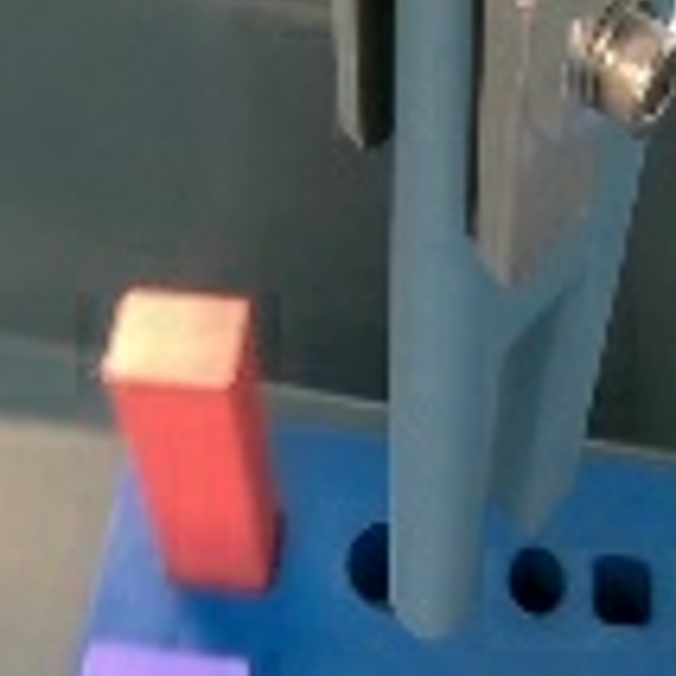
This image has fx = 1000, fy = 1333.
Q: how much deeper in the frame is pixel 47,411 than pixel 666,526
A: Pixel 47,411 sits 4.1 in further back.
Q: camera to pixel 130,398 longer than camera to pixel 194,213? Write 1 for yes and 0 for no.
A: 0
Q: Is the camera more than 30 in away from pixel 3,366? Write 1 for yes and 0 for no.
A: 0
